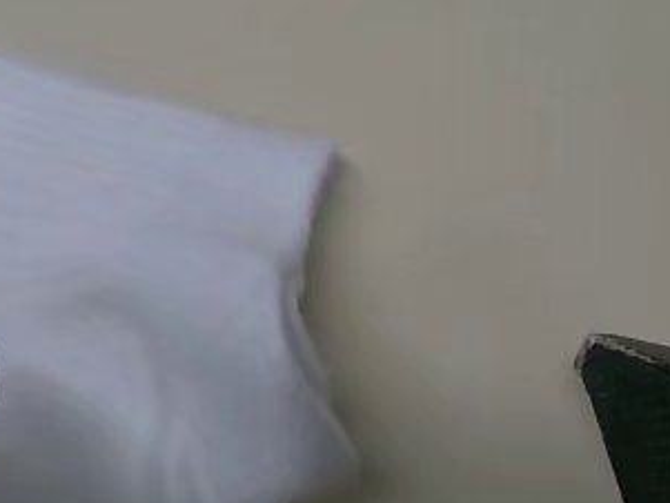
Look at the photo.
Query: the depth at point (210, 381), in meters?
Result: 0.106 m or so.
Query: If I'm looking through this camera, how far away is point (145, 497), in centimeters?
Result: Approximately 10.2 cm.
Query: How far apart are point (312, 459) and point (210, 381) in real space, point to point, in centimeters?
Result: Estimated: 1.6 cm.
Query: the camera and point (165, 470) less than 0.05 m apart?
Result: nope
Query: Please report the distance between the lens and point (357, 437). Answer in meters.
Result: About 0.115 m.
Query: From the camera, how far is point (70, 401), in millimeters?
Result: Point (70, 401) sits about 105 mm away.
